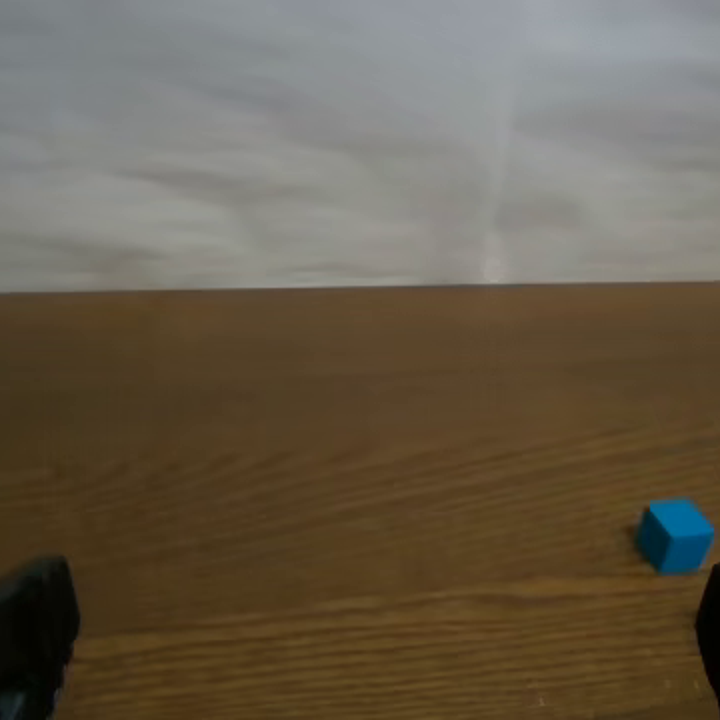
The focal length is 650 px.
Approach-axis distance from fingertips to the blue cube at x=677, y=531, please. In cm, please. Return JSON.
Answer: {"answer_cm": 19.8}
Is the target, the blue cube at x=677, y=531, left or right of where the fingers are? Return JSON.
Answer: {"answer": "right"}
